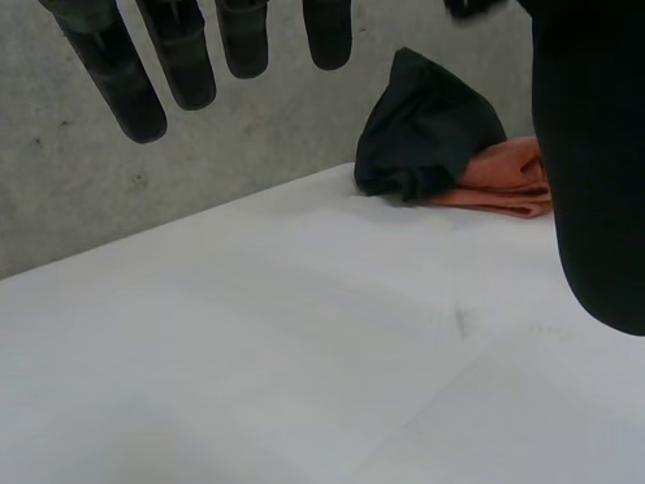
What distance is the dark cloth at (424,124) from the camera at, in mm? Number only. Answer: 706
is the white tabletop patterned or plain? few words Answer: Plain, with a few faint smudges
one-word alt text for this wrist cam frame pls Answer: Workspace
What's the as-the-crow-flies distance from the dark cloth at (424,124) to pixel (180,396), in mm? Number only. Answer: 499
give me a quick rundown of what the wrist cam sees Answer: A mostly empty white surface fills the lower part of the view, with a dark cloth and an orange-red cloth bunched together near its far edge. Behind it is a grey, speckled concrete-looking surface. Black fingers of a robotic hand hang into the frame from the top and right.
